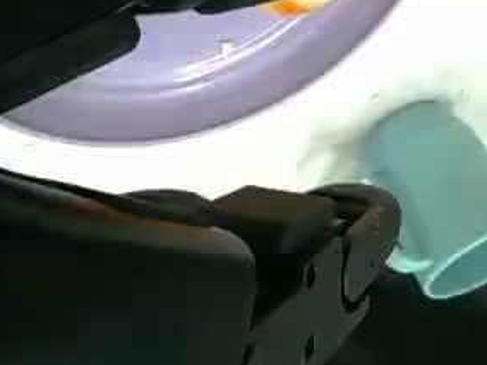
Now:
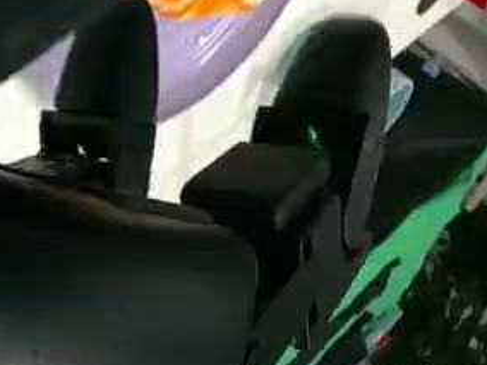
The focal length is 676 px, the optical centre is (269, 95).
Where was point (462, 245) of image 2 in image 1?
out of view
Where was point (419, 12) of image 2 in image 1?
out of view
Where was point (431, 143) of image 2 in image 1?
out of view
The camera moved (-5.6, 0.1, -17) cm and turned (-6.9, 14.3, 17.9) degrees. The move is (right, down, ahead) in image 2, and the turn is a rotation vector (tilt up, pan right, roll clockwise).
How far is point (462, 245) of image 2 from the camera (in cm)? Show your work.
Same point in image 1: out of view, so can't triangulate
Estimated depth ≈ 367.9 cm
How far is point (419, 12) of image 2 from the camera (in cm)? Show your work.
Same point in image 1: out of view, so can't triangulate
Estimated depth ≈ 77.8 cm
